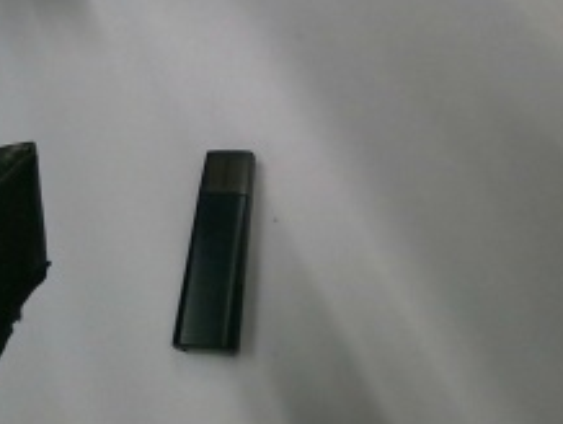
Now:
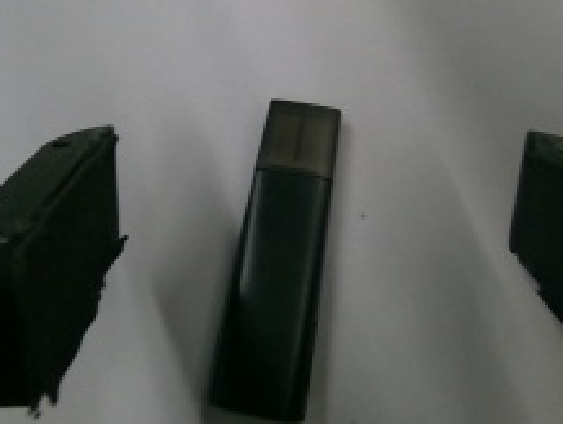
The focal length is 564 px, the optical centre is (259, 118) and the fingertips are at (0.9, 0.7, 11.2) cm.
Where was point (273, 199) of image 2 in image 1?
[210, 212]
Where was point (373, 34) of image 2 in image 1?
[275, 102]
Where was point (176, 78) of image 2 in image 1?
[145, 148]
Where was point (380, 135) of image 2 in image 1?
[284, 166]
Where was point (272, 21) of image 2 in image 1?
[207, 103]
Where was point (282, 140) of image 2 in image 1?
[215, 176]
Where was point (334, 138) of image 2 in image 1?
[250, 169]
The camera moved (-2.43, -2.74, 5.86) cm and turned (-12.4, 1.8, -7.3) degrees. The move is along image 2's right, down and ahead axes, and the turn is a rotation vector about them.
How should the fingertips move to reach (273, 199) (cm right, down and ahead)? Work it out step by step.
In image 1: (210, 212)
Lens distortion: small
With the camera's turn undone = (210, 212) rotated by (12.4, -1.8, 7.3) degrees = (189, 81)
Parallax in y = 81 - 199 = -118 px
Pixels from centre = 81 - 118 = -37 px
Depth = (focal length × move down - pixels from centre × move ahead) / parallax = (564 × (-2.74) - (-37) × 5.86) / (-118) = (-1545.36 - (-216.82)) / (-118) = -1328.54 / (-118) = 11.3 cm
Right of the camera = (x - centre x) × depth / focal length = (273 - 259) × 11.3 / 564 = 0.3 cm
Down from the camera = (y - centre y) × depth / focal length = (199 - 118) × 11.3 / 564 = 1.6 cm
From the fingertips = (right, down, depth) - fingertips = (0.3, 1.6, 11.3) - (0.9, 0.7, 11.2) = (-0.6, 0.9, 0.1) cm
Between the fingers? yes
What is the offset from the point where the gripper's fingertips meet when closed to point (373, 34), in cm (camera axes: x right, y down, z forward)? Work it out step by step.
In image 1: (275, 102)
Lens distortion: small
With the camera's turn undone = (275, 102) rotated by (12.4, -1.8, 7.3) degrees = (267, -21)
Parallax in x = 267 - 373 = -106 px
Pixels from centre = 267 - 259 = 8 px
Depth = (focal length × move right - pixels from centre × move ahead) / parallax = (564 × (-2.43) - 8 × 5.86) / (-106) = (-1370.52 - 46.88) / (-106) = -1417.4 / (-106) = 13.4 cm
Right of the camera = (x - centre x) × depth / focal length = (373 - 259) × 13.4 / 564 = 2.7 cm
Down from the camera = (y - centre y) × depth / focal length = (34 - 118) × 13.4 / 564 = -2.0 cm
From the fingertips = (right, down, depth) - fingertips = (2.7, -2.0, 13.4) - (0.9, 0.7, 11.2) = (1.8, -2.7, 2.2) cm
Between the fingers? no
